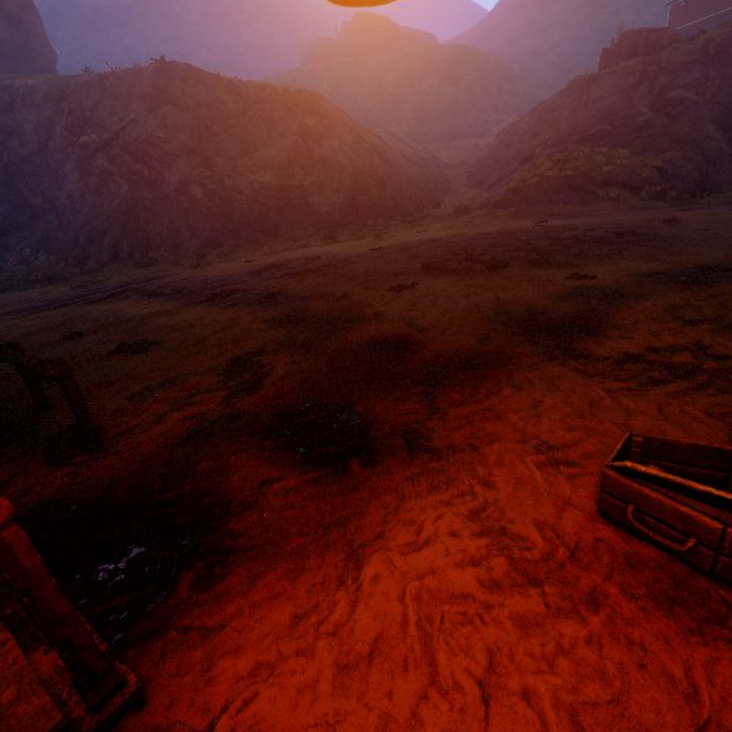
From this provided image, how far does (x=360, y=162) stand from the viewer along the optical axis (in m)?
28.1

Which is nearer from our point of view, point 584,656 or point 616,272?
point 584,656

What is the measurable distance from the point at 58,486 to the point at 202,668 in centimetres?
255

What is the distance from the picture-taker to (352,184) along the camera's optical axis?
88.9 ft

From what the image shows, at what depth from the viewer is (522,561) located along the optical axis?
2.21 m

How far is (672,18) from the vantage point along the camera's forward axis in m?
36.8

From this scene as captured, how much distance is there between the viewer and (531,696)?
161 centimetres

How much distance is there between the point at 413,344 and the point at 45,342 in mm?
8161

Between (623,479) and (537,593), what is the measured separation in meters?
0.81

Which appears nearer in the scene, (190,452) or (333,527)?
(333,527)

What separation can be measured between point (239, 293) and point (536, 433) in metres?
9.64

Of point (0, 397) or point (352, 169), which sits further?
point (352, 169)

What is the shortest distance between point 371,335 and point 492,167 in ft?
107

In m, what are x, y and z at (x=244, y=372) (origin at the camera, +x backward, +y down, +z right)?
(-5.53, 0.09, -1.66)

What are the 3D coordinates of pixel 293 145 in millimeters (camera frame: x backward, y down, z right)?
(-27016, -14544, -4779)

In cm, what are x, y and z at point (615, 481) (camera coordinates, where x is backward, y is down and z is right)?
(-225, 66, 143)

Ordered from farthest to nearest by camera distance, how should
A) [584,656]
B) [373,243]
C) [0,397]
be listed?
[373,243], [0,397], [584,656]

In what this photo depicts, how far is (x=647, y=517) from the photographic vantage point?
214cm

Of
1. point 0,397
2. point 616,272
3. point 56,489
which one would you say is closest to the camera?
point 56,489

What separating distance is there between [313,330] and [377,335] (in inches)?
51.1

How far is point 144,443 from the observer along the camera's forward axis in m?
4.01

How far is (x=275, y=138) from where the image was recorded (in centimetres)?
2705

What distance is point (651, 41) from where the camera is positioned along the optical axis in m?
27.4
